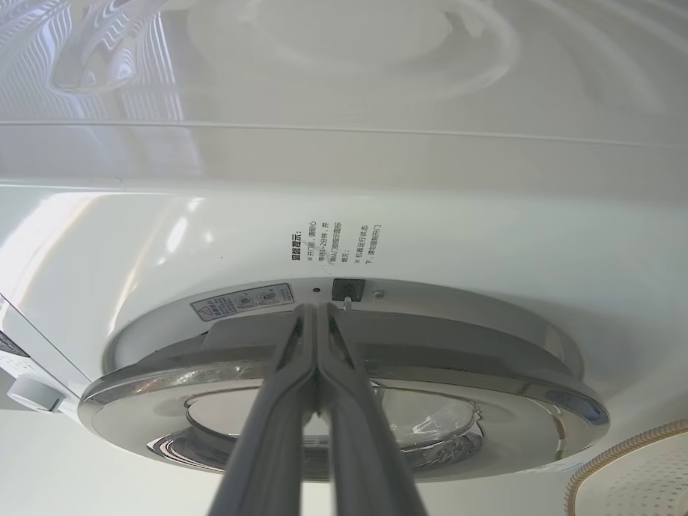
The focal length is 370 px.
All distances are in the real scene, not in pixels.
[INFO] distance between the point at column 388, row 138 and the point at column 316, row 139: 0.032 meters
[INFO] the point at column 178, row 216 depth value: 0.158 meters
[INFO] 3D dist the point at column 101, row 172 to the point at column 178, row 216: 0.037 meters
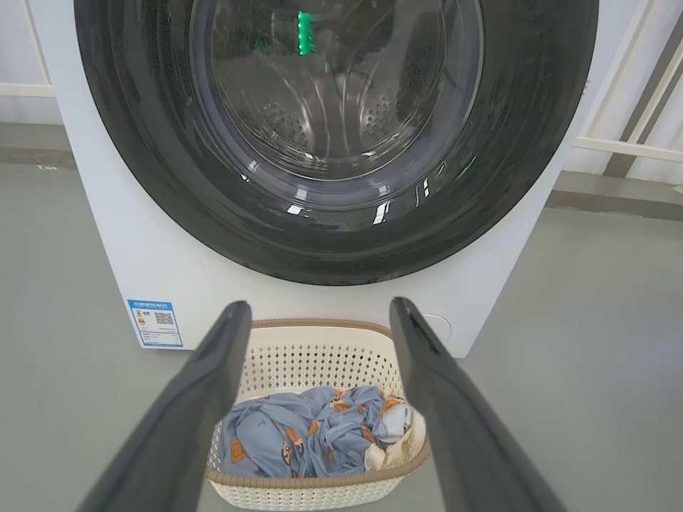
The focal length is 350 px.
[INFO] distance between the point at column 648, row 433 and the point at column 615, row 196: 0.997 meters
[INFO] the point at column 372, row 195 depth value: 0.450 meters
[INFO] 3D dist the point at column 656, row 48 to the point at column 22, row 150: 2.099 meters
